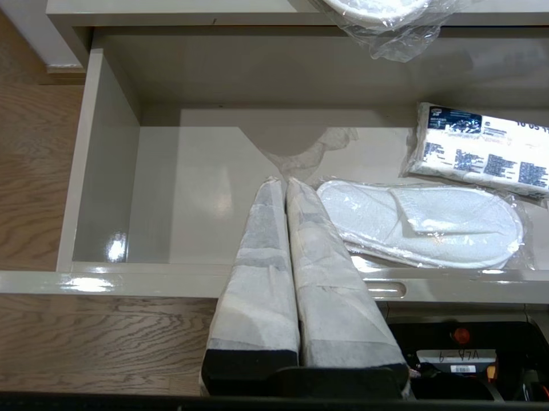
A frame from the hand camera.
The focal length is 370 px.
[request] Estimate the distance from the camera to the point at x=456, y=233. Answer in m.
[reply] It's about 0.483 m away.
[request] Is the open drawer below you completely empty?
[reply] No, there are plastic-wrapped items in it.
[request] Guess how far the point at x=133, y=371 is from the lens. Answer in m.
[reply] Close to 0.811 m.
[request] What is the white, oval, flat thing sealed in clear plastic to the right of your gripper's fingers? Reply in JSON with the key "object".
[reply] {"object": "packaged white slippers"}
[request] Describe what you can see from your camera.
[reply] You are looking down into an open, light-coloured drawer with your two white-wrapped gripper fingers reaching over its front edge. On the right side of the drawer are a flat white item in clear plastic and a white packet with blue printing, while the left side is bare. A wood-grain floor shows at the left, and another plastic-wrapped white item is at the top.
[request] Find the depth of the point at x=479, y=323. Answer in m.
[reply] That's 0.631 m.
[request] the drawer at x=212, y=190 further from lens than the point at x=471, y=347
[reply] no
